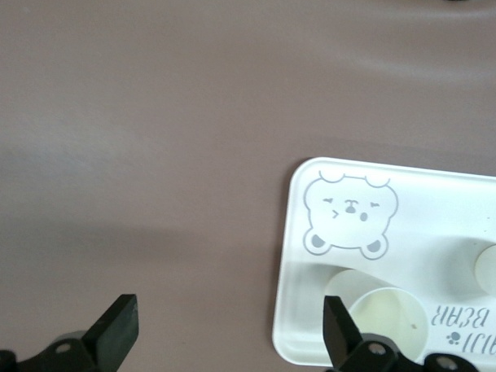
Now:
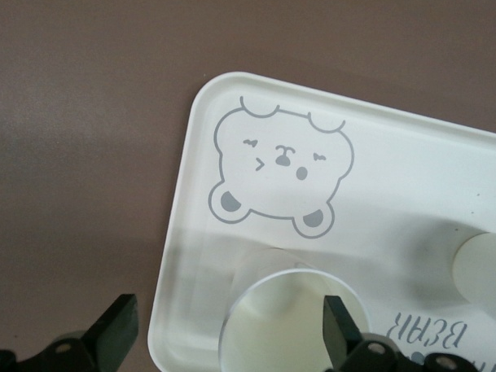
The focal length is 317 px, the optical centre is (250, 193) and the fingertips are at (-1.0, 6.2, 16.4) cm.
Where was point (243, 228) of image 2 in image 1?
[327, 257]
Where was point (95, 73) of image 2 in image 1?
[221, 165]
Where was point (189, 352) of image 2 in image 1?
[298, 344]
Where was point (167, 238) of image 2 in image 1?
[281, 270]
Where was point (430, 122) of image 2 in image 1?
[449, 174]
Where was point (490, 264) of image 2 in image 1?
out of view
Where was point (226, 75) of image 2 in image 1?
[311, 160]
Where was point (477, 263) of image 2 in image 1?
[492, 267]
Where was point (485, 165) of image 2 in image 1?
[490, 198]
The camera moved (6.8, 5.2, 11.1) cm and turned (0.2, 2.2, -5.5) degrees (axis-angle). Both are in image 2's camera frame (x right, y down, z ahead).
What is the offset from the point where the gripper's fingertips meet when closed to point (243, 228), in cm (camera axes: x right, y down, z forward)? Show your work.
In image 1: (327, 257)
Lens distortion: small
With the camera's turn undone = (327, 257) rotated by (-0.2, -2.2, 5.5) degrees = (308, 264)
Shift in x = 308 − 243 = 65 px
Pixels from centre = 308 − 250 = 58 px
Depth = (focal length × move right − pixels from centre × move ahead) / shift = (317 × 6.8 − 58 × 11.1) / 65 = (2155.6 − 643.8) / 65 = 1511.8 / 65 = 23.3 cm
Right of the camera = (x − centre x) × depth / focal length = (243 − 250) × 23.3 / 317 = -0.5 cm
Down from the camera = (y − centre y) × depth / focal length = (228 − 193) × 23.3 / 317 = 2.6 cm
From the fingertips = (right, down, depth) − fingertips = (-0.5, 2.6, 23.3) − (-1.0, 6.2, 16.4) = (0.5, -3.6, 6.9) cm
Is that point where the fingertips would close? no
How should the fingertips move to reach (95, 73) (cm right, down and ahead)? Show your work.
In image 1: (221, 165)
Lens distortion: small
With the camera's turn undone = (221, 165) rotated by (-0.2, -2.2, 5.5) degrees = (211, 163)
Shift in x = 211 − 95 = 116 px
Pixels from centre = 211 − 250 = -39 px
Depth = (focal length × move right − pixels from centre × move ahead) / shift = (317 × 6.8 − (-39) × 11.1) / 116 = (2155.6 − (-432.9)) / 116 = 2588.5 / 116 = 22.3 cm
Right of the camera = (x − centre x) × depth / focal length = (95 − 250) × 22.3 / 317 = -10.9 cm
Down from the camera = (y − centre y) × depth / focal length = (73 − 193) × 22.3 / 317 = -8.4 cm
From the fingertips = (right, down, depth) − fingertips = (-10.9, -8.4, 22.3) − (-1.0, 6.2, 16.4) = (-9.9, -14.6, 5.9) cm
Is that point where the fingertips would close? no
